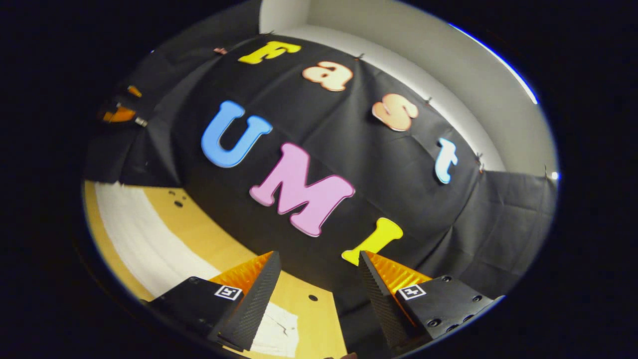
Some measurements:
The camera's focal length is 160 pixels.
Input: please estimate depth for the spot at <309, 207>
Output: Approximately 66.6 cm.
Input: Determine whether the spot at <338, 270> is located at a distance greater than 30 cm from the camera. Answer yes or no.
Output: Yes.
Input: i need the depth for the spot at <337, 278>
Output: Approximately 72.6 cm.
Input: how far away is the spot at <278, 150> from the camera in this shot
Output: Approximately 66.2 cm.
Input: depth of the spot at <241, 250>
Output: Approximately 70.0 cm.
Input: Give me the depth of the spot at <294, 220>.
Output: Approximately 67.4 cm.
